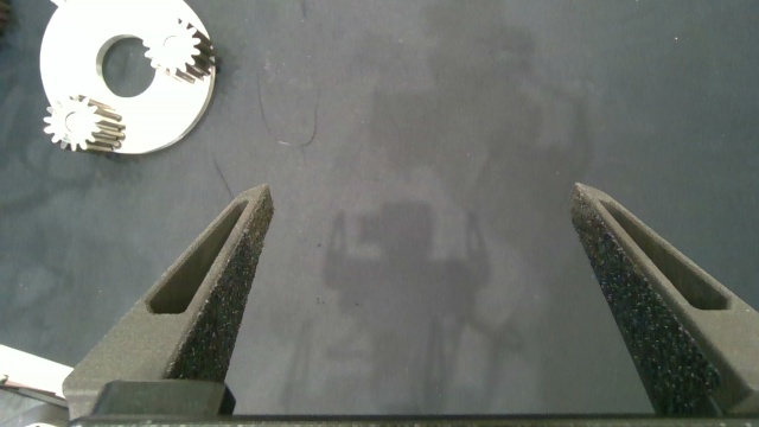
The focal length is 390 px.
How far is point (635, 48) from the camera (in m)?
0.30
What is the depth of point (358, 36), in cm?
30.8
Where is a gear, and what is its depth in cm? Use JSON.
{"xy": [85, 126], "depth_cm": 28.2}
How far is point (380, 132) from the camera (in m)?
0.31
